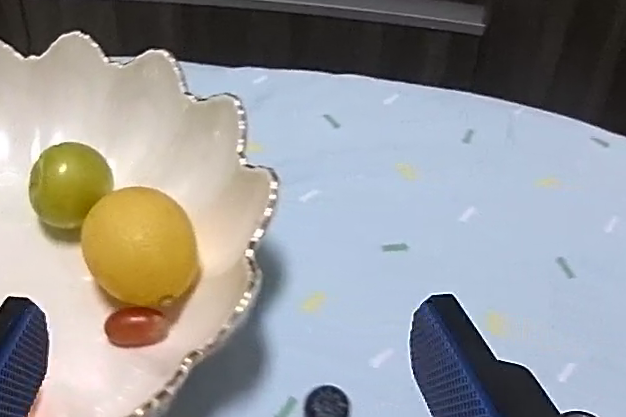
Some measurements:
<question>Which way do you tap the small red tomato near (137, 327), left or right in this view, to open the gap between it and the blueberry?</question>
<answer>Left</answer>
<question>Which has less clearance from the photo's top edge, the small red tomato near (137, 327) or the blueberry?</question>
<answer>The small red tomato</answer>
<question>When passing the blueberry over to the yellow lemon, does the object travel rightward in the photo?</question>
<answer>No</answer>
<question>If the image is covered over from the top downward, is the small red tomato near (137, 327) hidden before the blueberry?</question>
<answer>Yes</answer>
